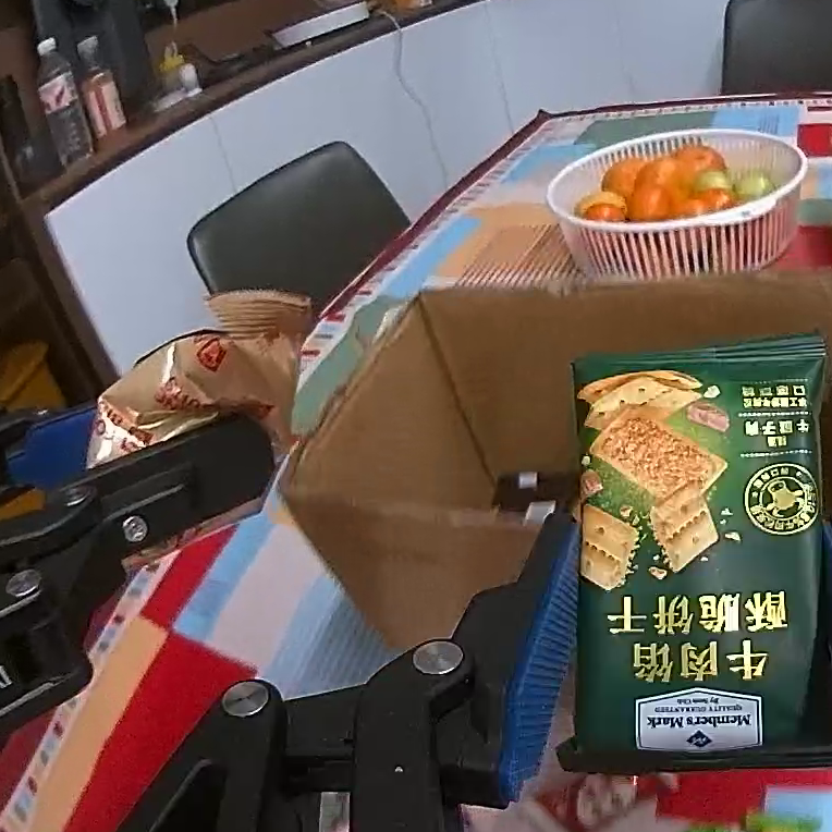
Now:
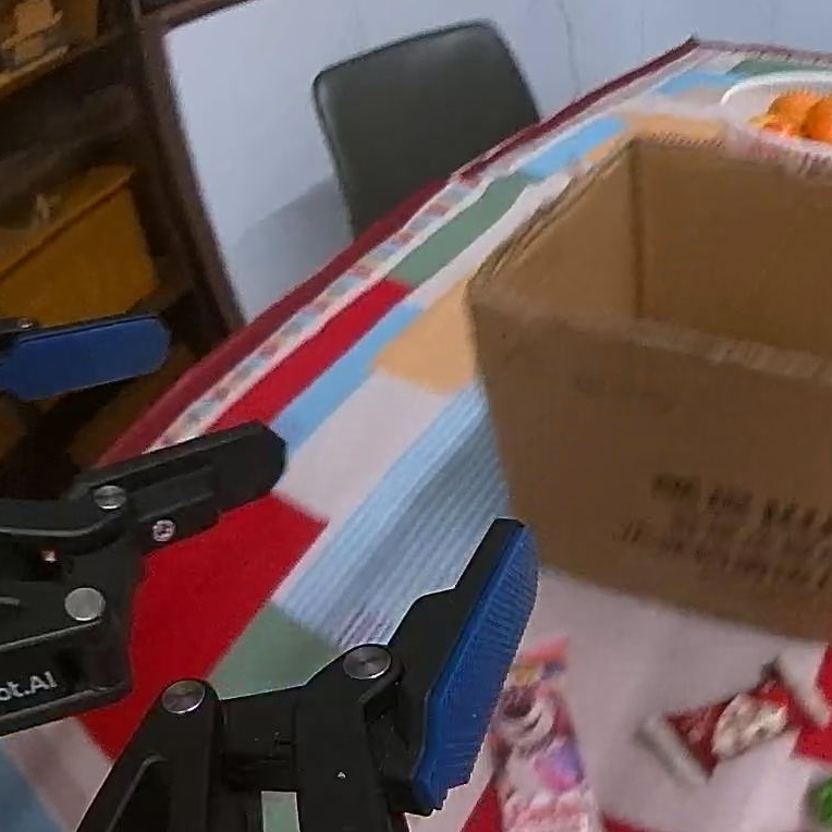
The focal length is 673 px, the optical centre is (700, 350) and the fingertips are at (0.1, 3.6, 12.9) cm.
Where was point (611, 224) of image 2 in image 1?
[418, 377]
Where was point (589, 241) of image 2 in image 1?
[399, 399]
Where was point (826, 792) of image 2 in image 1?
out of view
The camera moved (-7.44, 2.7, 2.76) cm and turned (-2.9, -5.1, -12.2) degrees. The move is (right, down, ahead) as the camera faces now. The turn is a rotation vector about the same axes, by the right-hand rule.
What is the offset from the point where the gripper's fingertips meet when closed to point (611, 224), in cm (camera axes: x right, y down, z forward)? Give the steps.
In image 1: (418, 377)
Lens distortion: too large to triangulate
Depth by eye ~ 30.6 cm
Right of the camera = (x - centre x) * depth / focal length = (611 - 700) * 30.6 / 673 = -4.0 cm
Down from the camera = (y - centre y) * depth / focal length = (224 - 350) * 30.6 / 673 = -5.7 cm
Offset = (right, down, depth) - fingertips = (-4.0, -5.7, 30.6) - (0.1, 3.6, 12.9) = (-4.1, -9.3, 17.7) cm
Is that point where the fingertips would close? no
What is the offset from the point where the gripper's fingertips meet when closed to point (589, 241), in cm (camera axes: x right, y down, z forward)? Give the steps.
In image 1: (399, 399)
Lens distortion: too large to triangulate
Depth by eye ~ 28.6 cm
Right of the camera ~ -4.8 cm
Down from the camera ~ -4.8 cm
Offset = (right, down, depth) - fingertips = (-4.8, -4.8, 28.6) - (0.1, 3.6, 12.9) = (-4.9, -8.4, 15.7) cm
Is that point where the fingertips would close? no
